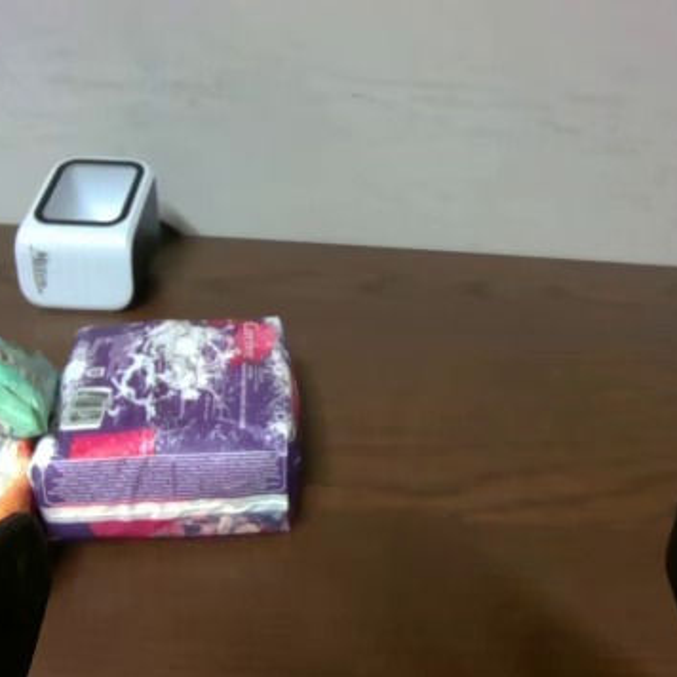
<question>When laying out callouts, which side of the purple snack pack, left or right, is farther from the gripper?</question>
<answer>left</answer>
<question>Scanning the photo bottom row first and moving up, which gets encountered earlier, the purple snack pack or the white barcode scanner?</question>
<answer>the purple snack pack</answer>
<question>Viewed in portrait after an anticlockwise quarter-turn, does the white barcode scanner lie toward the top or bottom?</question>
<answer>bottom</answer>
<question>Judged from the camera's view, is the sentence 'the white barcode scanner is not on the gripper's left' true or false?</question>
<answer>false</answer>
<question>Rebuilding this photo as paper cutout layers, should the purple snack pack be placed behind the white barcode scanner?</question>
<answer>no</answer>
<question>Would the test x > width / 2 evaluate to true for the purple snack pack?</question>
<answer>no</answer>
